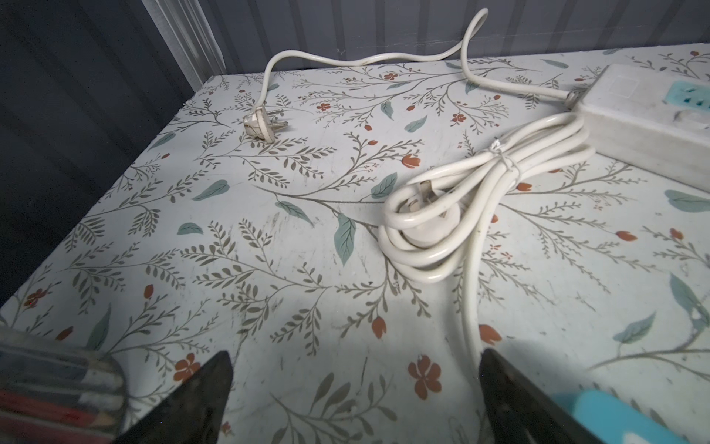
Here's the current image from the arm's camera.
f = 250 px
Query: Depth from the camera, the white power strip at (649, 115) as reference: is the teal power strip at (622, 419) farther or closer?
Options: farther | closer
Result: closer
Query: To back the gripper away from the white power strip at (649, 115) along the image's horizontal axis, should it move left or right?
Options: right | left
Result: left
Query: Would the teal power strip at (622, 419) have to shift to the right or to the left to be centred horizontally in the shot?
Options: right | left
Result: left
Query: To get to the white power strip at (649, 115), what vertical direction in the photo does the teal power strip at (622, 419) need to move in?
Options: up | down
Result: up
